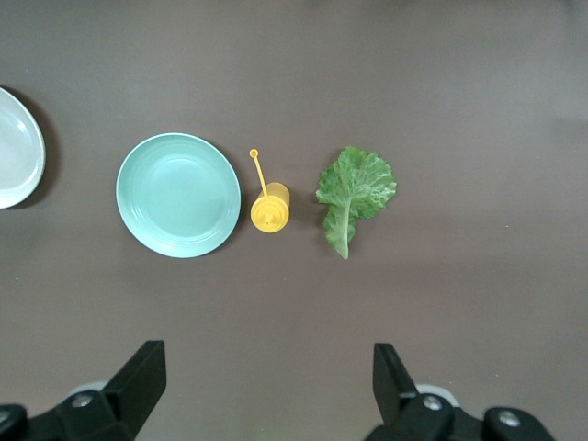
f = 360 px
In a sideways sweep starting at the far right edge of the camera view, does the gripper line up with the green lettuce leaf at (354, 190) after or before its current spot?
before
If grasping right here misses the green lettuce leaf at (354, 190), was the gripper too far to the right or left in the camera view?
left
